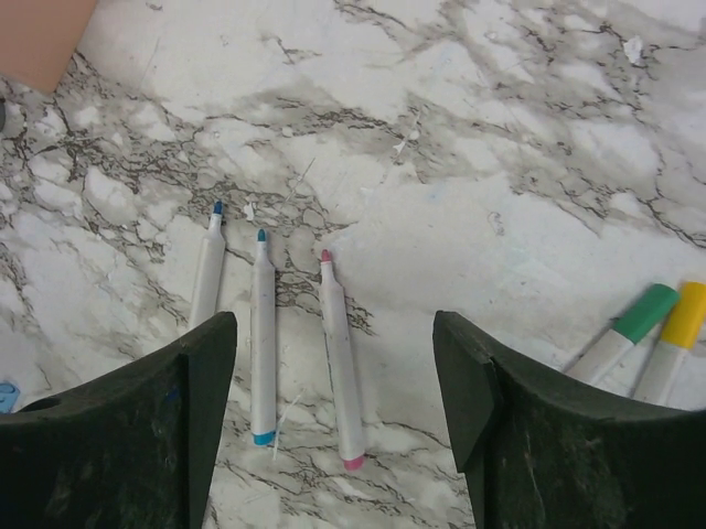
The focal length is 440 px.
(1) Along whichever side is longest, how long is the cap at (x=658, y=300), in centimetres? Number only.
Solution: 2.9
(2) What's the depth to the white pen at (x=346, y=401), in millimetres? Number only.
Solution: 219
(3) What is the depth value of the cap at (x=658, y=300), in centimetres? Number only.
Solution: 19.8
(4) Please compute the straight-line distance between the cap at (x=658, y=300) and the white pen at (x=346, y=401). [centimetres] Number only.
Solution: 15.4
